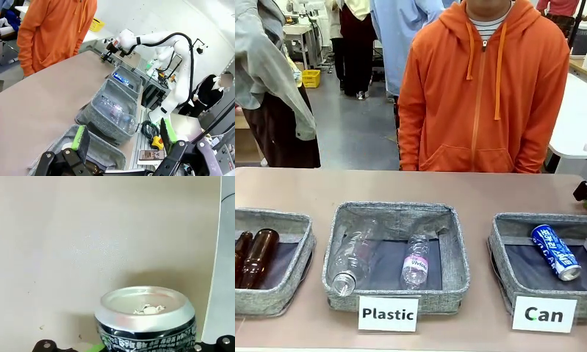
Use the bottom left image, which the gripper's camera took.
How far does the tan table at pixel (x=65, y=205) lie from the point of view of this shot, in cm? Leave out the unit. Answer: 14.6
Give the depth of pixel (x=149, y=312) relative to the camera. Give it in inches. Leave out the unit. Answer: 3.9
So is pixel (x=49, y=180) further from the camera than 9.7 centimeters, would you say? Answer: Yep.
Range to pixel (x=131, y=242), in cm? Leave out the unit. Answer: 14.6
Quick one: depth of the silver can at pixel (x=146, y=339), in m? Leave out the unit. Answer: 0.091
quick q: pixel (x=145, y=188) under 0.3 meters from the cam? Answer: Yep.
